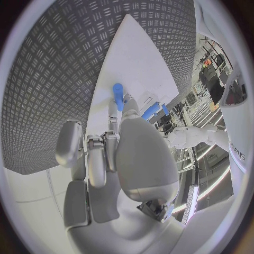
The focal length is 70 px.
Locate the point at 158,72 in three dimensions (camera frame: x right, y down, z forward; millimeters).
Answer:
(64, -84, 113)

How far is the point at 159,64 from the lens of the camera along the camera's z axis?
0.10 meters

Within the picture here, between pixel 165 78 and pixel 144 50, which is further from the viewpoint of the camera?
pixel 165 78

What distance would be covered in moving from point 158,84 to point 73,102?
174mm

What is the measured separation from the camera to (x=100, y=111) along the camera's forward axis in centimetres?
13.4

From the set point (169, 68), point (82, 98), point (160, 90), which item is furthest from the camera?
point (160, 90)

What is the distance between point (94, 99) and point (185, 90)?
1.676 ft

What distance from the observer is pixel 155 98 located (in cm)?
17.5

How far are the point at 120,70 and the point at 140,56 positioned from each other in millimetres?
31

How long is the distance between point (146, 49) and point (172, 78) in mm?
137

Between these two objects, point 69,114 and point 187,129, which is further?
point 187,129

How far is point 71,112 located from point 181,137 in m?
0.50

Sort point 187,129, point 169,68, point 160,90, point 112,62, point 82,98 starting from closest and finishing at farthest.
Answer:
point 112,62
point 82,98
point 169,68
point 160,90
point 187,129

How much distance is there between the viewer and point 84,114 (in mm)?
121

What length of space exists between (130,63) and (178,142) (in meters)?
0.44

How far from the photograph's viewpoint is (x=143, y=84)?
5.06 inches

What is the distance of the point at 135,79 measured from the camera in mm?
108

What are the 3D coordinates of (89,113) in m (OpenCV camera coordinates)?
(-0.066, -0.019, 0.122)

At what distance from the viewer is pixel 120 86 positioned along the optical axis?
98 millimetres

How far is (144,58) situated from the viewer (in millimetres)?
81

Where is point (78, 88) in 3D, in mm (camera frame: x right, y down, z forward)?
(-60, -40, 76)

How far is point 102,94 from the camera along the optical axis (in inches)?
4.04

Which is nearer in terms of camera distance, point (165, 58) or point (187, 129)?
point (165, 58)
